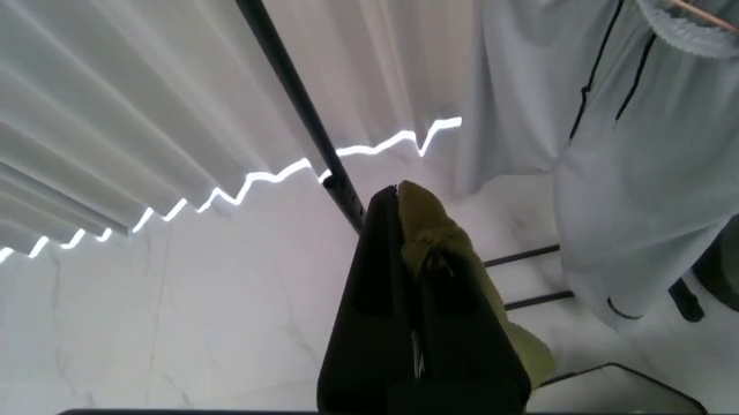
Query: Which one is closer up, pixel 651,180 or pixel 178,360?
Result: Looks like pixel 651,180.
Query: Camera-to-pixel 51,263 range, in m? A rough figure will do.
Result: That's 1.67 meters.
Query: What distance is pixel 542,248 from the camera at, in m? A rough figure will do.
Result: Approximately 1.17 meters.
